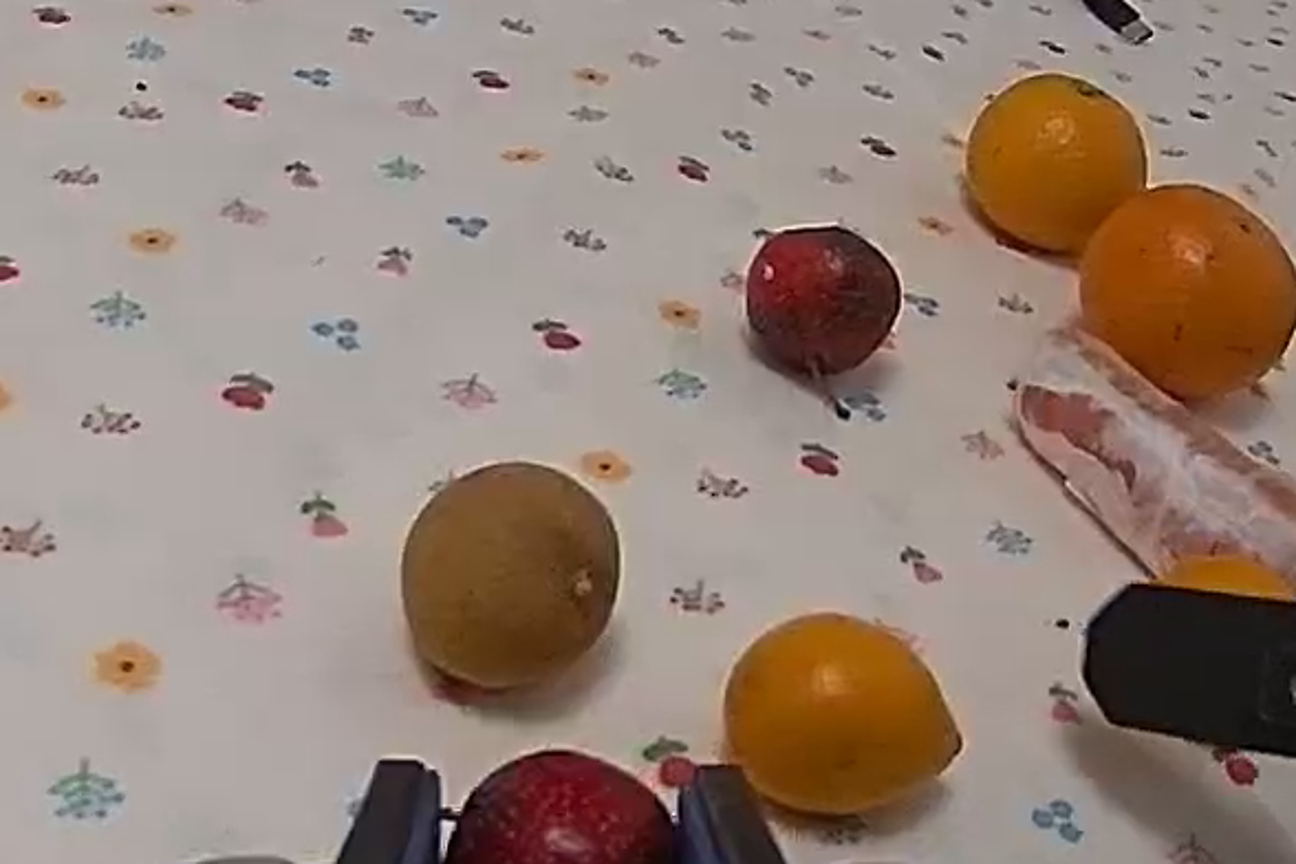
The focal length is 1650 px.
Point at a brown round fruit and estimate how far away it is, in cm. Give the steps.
Location: (503, 560)
Opposite edges: (511, 463), (511, 688)
Apparent size = 688 - 463 = 225 px
Physical size ≈ 2.7 cm
Distance from the camera = focal length * physical size / apparent size = 1650 * 2.7 / 225 = 19.8 cm
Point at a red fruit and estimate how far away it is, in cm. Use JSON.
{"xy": [565, 849], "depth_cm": 14.3}
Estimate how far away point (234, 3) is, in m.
0.333
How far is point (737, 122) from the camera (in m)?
0.348
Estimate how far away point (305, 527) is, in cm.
21.5
